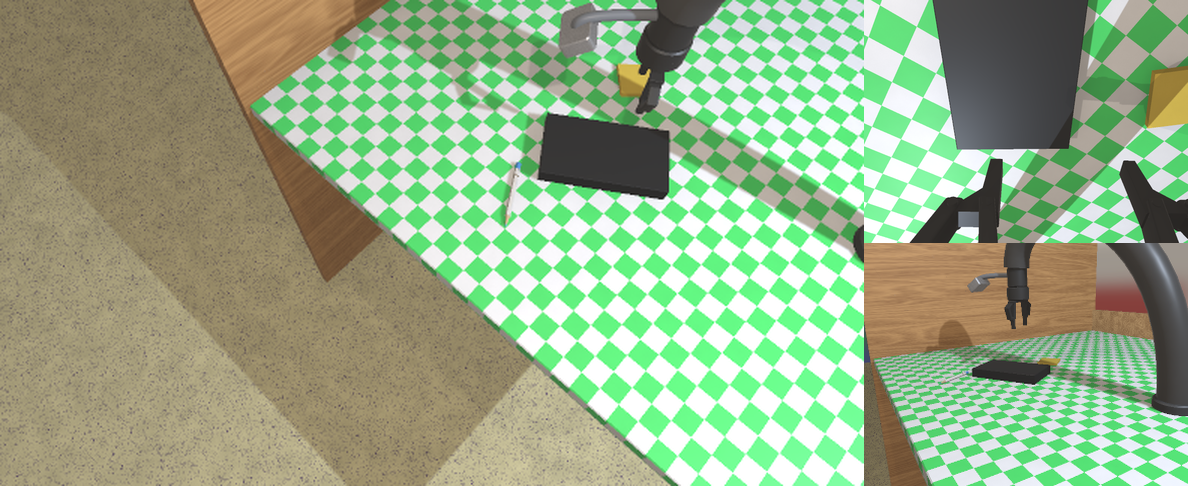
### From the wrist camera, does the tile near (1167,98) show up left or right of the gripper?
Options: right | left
right

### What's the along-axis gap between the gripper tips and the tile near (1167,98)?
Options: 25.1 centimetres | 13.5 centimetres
13.5 centimetres

